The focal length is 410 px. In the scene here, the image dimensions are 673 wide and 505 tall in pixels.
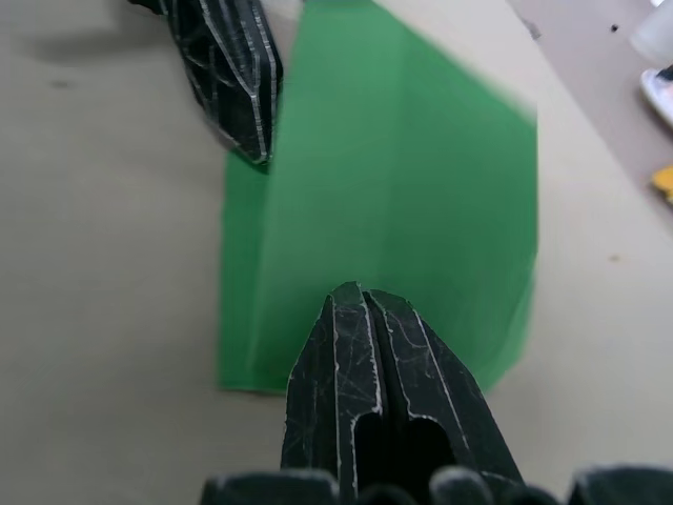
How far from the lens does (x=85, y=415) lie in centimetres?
6.9

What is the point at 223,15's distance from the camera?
0.387 ft

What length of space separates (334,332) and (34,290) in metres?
0.057

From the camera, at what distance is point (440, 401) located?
6.0 cm

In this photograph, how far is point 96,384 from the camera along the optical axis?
0.072 meters

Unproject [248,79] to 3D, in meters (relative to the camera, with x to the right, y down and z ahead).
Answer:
(-0.025, -0.048, 0.116)

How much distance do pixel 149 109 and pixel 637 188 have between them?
237 mm

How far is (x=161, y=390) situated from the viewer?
0.076 m

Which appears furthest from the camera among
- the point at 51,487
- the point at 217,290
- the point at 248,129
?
the point at 248,129

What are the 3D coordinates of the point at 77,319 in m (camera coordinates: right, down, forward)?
(-0.049, 0.013, 0.077)

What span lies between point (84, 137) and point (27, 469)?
0.073 meters

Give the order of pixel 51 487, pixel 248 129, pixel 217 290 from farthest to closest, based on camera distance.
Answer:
1. pixel 248 129
2. pixel 217 290
3. pixel 51 487

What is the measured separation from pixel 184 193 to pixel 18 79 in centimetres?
5.1

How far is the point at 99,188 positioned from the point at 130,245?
1.7cm

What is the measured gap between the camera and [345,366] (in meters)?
0.064

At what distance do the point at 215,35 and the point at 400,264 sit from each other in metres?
0.083

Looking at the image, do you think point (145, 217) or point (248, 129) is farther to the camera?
point (248, 129)

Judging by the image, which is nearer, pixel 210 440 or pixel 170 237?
pixel 210 440

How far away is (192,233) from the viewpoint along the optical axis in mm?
96

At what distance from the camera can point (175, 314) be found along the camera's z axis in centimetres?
8.4

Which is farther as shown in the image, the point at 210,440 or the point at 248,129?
the point at 248,129

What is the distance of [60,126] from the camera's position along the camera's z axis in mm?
98

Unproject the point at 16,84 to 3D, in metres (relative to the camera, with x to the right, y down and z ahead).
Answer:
(-0.079, -0.041, 0.100)
